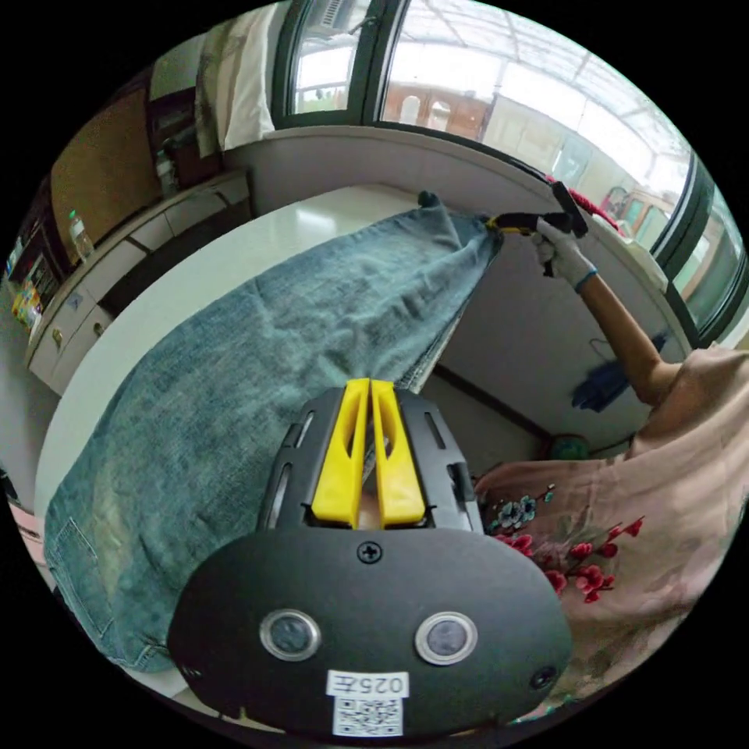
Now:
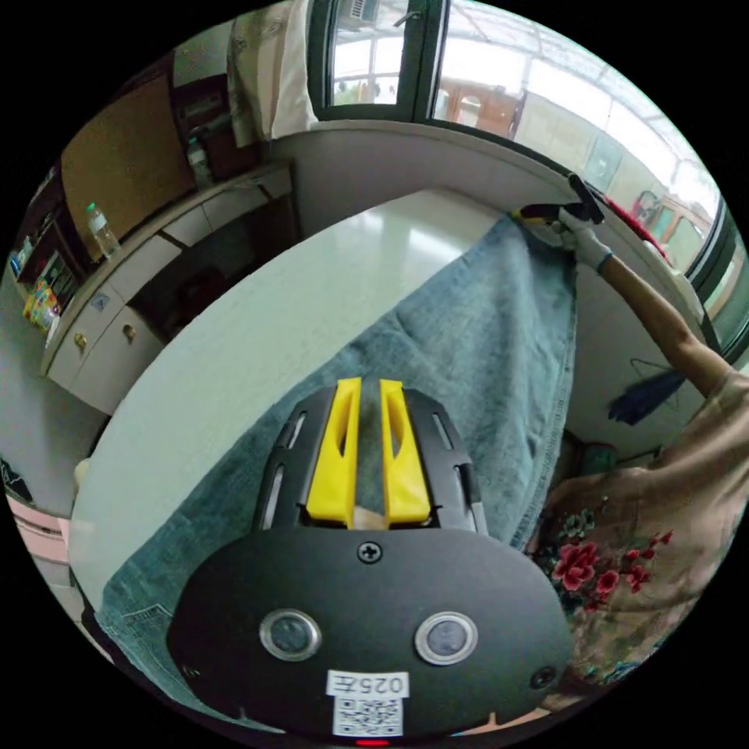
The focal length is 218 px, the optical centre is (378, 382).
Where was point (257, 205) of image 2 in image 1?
[216, 211]
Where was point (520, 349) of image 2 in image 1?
[377, 299]
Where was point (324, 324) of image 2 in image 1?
[204, 295]
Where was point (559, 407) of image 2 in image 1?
[418, 352]
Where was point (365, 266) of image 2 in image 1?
[255, 250]
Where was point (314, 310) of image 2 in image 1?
[202, 286]
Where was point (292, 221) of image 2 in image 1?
hidden
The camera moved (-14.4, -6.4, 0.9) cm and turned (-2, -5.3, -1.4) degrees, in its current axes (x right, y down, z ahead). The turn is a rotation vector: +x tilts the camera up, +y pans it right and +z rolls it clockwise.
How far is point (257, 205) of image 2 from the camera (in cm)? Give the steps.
Match in image 1: (216, 211)
Lens distortion: too large to triangulate
Depth ≈ 68.3 cm
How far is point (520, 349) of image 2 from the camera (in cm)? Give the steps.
Match in image 1: (377, 299)
Lens distortion: too large to triangulate
Depth ≈ 22.4 cm
